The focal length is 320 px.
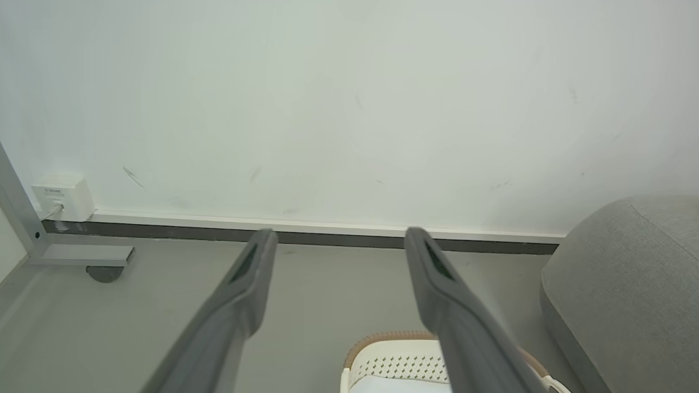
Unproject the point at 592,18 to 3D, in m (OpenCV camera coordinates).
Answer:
(0.445, -0.326, 0.604)

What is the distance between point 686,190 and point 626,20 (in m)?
0.540

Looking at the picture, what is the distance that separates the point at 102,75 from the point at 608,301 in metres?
0.963

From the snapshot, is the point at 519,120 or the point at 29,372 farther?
the point at 519,120

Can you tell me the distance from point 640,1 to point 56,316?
124.5 centimetres

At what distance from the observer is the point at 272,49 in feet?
1.912

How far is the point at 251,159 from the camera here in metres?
0.694

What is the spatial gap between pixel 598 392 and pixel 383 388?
1.191ft

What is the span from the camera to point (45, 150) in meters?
0.635

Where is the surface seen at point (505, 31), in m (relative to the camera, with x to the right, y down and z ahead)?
(0.284, -0.301, 0.603)

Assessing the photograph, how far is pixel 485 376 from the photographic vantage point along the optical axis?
0.199ft

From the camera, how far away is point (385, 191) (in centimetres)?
77.1

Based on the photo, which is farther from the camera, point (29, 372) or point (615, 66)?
point (615, 66)

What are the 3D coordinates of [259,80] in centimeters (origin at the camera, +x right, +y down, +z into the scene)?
(-17.0, -22.0, 60.9)

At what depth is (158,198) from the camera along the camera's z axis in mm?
725

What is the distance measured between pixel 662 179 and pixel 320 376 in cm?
96.2

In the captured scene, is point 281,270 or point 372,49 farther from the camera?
point 281,270

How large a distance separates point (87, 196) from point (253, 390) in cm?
57.1

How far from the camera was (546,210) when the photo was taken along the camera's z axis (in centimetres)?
84.9

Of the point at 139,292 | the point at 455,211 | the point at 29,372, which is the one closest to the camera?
the point at 29,372

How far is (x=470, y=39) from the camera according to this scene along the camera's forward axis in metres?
0.606

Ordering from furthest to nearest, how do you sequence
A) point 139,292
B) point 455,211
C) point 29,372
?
point 455,211
point 139,292
point 29,372

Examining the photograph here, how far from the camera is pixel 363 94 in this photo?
642mm
